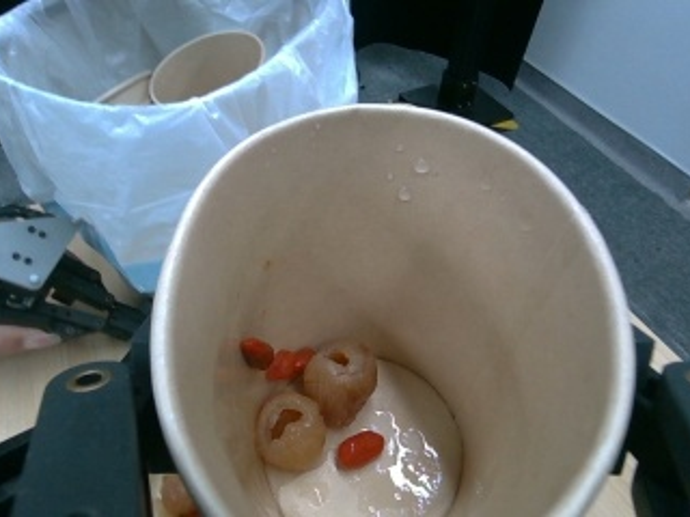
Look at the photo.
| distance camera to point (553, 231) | 8.8 cm. |
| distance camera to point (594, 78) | 153.7 cm. |
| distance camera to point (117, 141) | 22.7 cm. |
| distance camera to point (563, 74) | 162.8 cm. |
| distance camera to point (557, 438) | 7.8 cm. |
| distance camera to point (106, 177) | 23.9 cm. |
